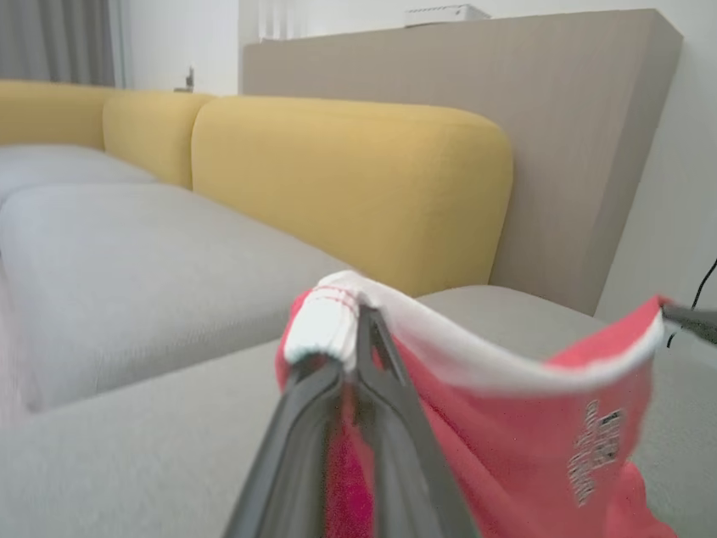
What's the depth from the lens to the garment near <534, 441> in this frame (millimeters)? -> 143 mm.
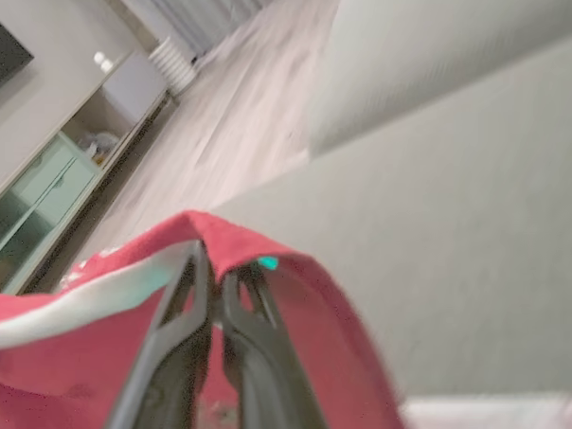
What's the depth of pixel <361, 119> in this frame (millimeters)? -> 613 mm.
